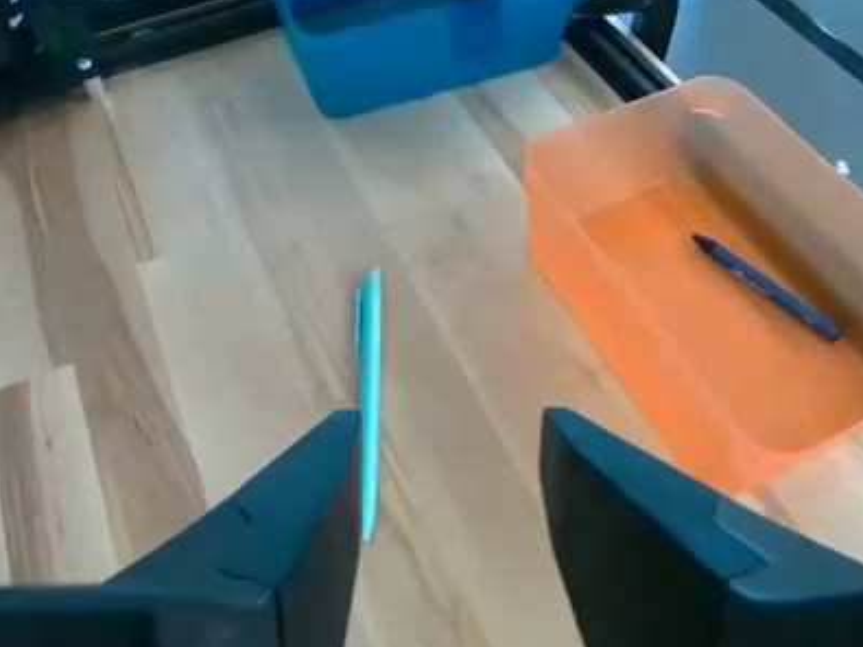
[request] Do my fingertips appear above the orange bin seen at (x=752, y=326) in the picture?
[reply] No.
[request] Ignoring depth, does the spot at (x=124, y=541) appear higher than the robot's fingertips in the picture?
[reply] No.
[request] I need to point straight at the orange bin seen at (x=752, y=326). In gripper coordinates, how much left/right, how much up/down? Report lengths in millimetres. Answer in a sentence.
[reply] Aligning the claw with the orange bin seen at (x=752, y=326) in gripper coordinates takes 172 millimetres to the right and 77 millimetres down.
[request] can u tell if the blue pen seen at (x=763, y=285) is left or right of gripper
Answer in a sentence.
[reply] Measured against the claw, the blue pen seen at (x=763, y=285) lies right.
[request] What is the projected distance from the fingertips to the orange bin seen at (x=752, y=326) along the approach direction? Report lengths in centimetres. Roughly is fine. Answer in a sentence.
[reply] The remaining forward travel before the fingers are even with the orange bin seen at (x=752, y=326) is 24 centimetres.
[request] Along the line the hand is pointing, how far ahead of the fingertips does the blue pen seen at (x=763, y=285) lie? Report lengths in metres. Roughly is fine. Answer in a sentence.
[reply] The blue pen seen at (x=763, y=285) lies ahead of the gripper tips, along the gripper axis, by 0.26 metres.
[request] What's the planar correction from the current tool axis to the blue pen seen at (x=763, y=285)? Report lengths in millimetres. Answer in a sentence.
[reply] The alignment correction needed for the blue pen seen at (x=763, y=285) in the tool frame is 181 millimetres to the right and 59 millimetres down.
